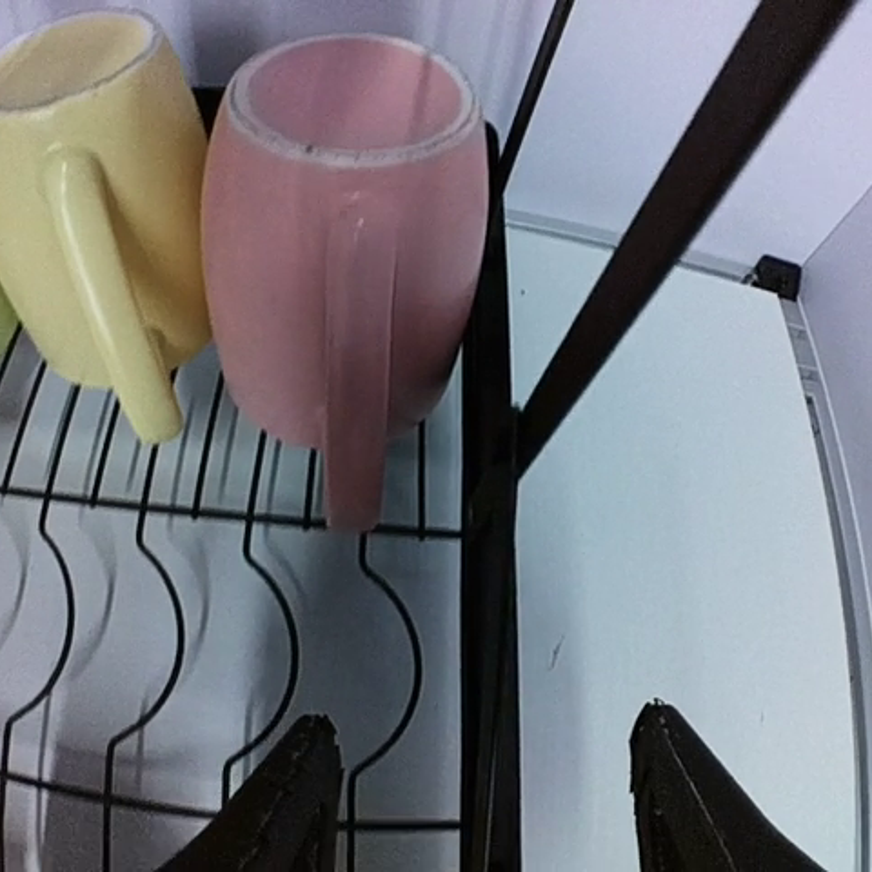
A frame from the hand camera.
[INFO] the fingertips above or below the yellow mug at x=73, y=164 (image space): Below
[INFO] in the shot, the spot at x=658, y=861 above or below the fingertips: Below
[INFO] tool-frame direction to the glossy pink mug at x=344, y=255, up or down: Up
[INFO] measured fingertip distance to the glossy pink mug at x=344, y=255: 10.1 cm
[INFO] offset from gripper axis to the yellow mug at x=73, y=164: Left: 9.5 cm and up: 9.4 cm
